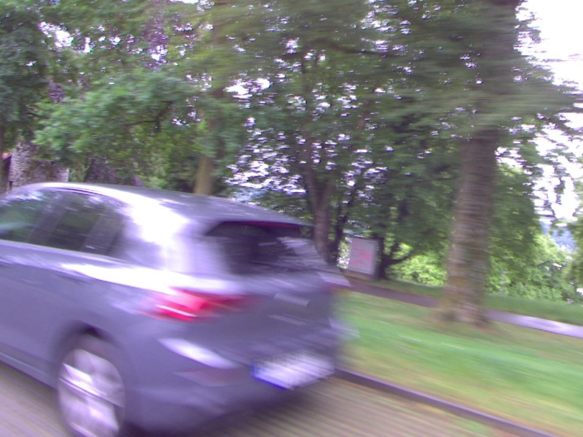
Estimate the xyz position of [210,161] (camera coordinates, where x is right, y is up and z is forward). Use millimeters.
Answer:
(-2265, 1575, 15344)

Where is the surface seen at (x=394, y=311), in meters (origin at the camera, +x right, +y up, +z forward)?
(2.23, -1.94, 10.82)

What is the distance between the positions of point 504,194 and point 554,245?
44.9 metres

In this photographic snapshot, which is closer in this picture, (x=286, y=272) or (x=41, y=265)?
(x=286, y=272)

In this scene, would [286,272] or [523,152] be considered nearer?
[286,272]

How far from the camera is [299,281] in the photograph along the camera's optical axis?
10.7 feet

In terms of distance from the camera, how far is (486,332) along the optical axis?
8.42 metres

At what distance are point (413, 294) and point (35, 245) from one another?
42.6 ft

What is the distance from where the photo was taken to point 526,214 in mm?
18203

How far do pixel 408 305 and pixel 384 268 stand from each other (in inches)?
259

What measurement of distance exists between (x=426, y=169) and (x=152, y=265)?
1418 centimetres

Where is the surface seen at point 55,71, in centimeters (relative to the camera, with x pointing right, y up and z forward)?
(-824, 503, 1991)

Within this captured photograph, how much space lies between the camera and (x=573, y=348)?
843 cm

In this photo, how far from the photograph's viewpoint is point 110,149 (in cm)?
1903

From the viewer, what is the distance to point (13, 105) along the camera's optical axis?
16.8m

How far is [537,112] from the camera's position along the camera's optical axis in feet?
17.6

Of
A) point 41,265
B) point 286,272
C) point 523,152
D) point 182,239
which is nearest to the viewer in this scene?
point 182,239

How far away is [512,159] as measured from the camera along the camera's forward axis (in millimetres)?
17999

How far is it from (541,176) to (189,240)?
1786cm

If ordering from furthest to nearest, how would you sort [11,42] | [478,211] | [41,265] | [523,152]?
[523,152]
[11,42]
[478,211]
[41,265]

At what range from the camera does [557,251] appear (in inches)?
2118

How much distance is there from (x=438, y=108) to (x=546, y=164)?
13.5m

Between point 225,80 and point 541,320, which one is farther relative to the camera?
point 541,320
